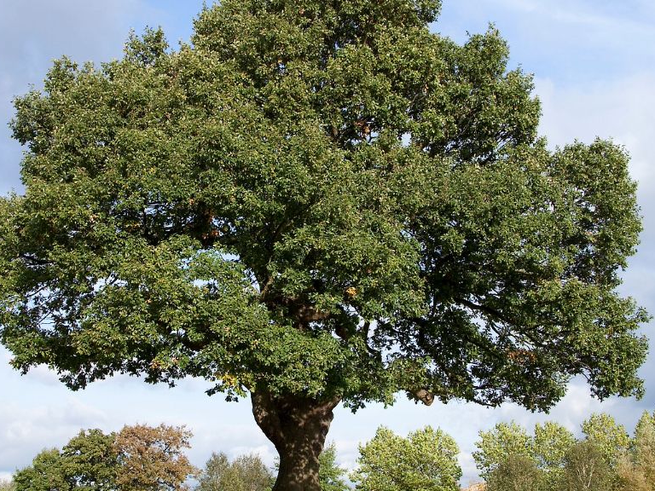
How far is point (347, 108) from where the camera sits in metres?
24.4

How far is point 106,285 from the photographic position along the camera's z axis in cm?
1973

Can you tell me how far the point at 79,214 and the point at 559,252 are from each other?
1535cm

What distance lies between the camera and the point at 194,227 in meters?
22.4

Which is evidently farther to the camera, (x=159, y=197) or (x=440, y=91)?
(x=440, y=91)

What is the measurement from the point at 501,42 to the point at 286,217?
39.9ft

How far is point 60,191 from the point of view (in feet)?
64.7

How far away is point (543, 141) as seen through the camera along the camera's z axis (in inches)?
1015

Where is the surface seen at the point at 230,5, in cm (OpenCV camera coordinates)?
(-397, -985, 2711)

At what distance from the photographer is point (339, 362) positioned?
2155 centimetres

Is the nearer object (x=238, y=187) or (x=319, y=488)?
(x=238, y=187)

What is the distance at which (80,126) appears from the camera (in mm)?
21805

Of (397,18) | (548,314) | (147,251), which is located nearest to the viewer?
(147,251)

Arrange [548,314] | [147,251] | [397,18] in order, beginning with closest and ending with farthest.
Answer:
[147,251], [548,314], [397,18]

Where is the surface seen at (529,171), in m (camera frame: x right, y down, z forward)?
(6.88, -2.52, 23.16)

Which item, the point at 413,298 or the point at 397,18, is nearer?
the point at 413,298

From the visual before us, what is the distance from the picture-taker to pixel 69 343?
2215cm

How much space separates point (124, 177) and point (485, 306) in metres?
13.5

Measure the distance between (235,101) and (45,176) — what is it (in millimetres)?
7022

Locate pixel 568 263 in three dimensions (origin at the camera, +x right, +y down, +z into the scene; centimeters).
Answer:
(823, 63, 2324)

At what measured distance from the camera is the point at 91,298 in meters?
21.7

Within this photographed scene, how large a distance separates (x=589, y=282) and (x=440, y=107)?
8.34 m

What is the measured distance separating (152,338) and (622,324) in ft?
51.9
